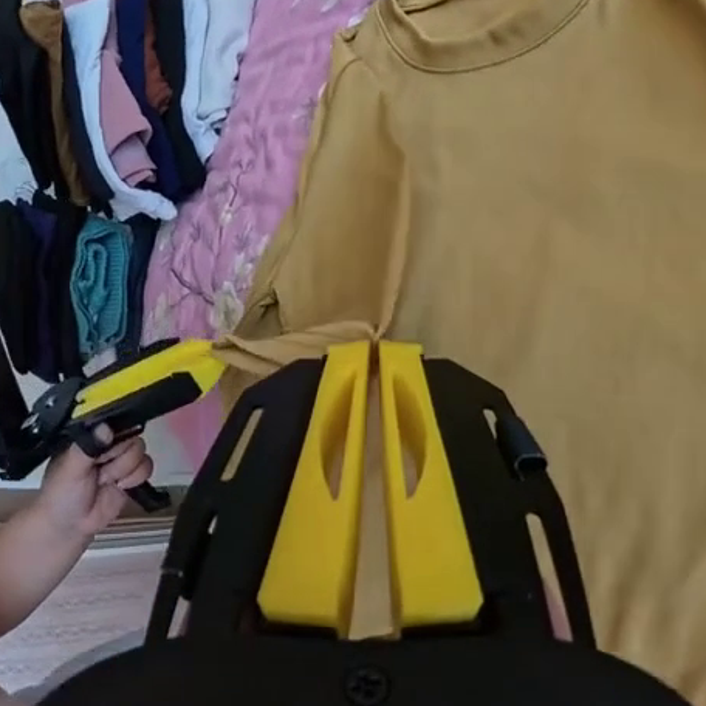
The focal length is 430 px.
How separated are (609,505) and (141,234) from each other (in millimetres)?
794

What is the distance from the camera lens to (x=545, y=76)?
208 millimetres

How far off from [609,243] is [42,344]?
2.981 ft

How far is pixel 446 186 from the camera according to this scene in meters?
0.26

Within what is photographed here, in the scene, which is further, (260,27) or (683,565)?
(260,27)

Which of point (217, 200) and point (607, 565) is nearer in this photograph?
point (607, 565)

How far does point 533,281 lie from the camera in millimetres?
205

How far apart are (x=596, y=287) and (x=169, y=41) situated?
2.140ft

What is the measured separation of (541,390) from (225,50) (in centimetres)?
64.0

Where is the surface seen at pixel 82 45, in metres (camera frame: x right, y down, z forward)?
(-0.368, -0.410, 0.431)

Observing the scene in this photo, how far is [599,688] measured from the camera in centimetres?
4.1

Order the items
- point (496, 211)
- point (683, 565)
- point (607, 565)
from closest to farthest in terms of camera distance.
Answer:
point (683, 565) → point (607, 565) → point (496, 211)

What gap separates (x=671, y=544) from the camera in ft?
0.44

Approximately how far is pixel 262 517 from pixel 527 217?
203 millimetres

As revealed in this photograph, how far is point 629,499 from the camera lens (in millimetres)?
153

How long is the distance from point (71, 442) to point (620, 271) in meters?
0.34

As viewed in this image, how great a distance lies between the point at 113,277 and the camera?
70.3 cm

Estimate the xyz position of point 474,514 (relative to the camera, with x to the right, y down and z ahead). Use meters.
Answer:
(0.021, 0.029, 0.072)

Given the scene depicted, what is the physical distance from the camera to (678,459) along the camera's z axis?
0.14 m

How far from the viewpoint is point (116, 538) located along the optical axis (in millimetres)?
1597

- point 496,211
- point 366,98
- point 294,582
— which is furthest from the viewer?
point 366,98

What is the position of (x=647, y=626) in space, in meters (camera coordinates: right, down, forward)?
(0.121, 0.114, 0.133)

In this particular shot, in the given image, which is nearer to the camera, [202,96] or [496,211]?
[496,211]
